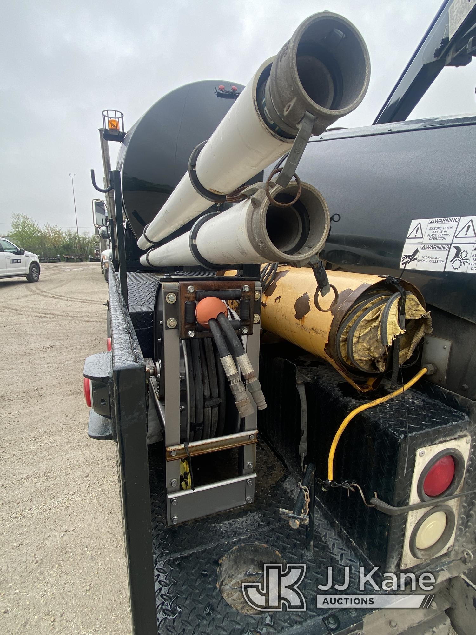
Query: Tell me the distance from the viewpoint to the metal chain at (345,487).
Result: That's 104 centimetres.
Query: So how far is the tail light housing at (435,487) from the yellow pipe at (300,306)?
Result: I get 54 centimetres.
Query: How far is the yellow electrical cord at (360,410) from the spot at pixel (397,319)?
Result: Around 24 centimetres, point to point.
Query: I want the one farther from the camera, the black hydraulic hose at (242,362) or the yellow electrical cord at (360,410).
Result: The more distant is the yellow electrical cord.
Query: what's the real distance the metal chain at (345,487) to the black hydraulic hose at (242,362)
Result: Estimated: 48 centimetres.
